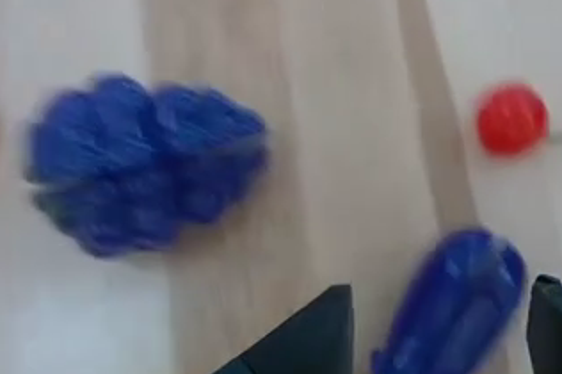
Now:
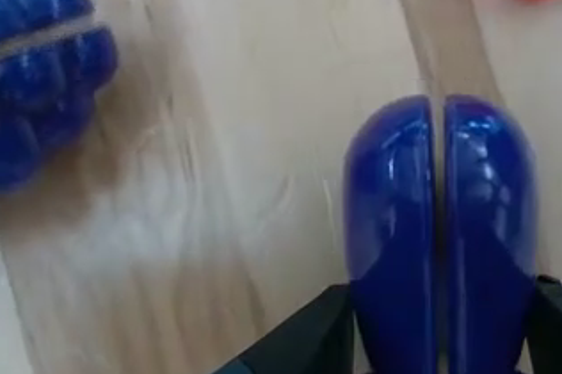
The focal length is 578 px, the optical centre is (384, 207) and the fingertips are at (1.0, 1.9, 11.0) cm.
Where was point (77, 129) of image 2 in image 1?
[241, 196]
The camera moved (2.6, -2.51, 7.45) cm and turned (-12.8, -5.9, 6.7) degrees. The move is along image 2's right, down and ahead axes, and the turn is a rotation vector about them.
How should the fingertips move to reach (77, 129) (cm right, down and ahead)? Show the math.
In image 1: (241, 196)
Lens distortion: small
With the camera's turn undone = (241, 196) rotated by (12.8, 5.9, -6.7) degrees = (292, 79)
Disparity in x = 292 − 77 = 215 px
Pixels from centre = 292 − 384 = -92 px
Depth = (focal length × move right − pixels from centre × move ahead) ÷ disparity = (578 × 2.6 − (-92) × 7.45) ÷ 215 = (1502.8 − (-685.4)) ÷ 215 = 2188.2 ÷ 215 = 10.2 cm
Right of the camera = (x − centre x) × depth ÷ focal length = (77 − 384) × 10.2 ÷ 578 = -5.4 cm
Down from the camera = (y − centre y) × depth ÷ focal length = (129 − 207) × 10.2 ÷ 578 = -1.4 cm
Offset = (right, down, depth) − fingertips = (-5.4, -1.4, 10.2) − (1.0, 1.9, 11.0) = (-6.4, -3.3, -0.8) cm
If I closed now, would that point be between the fingertips? no
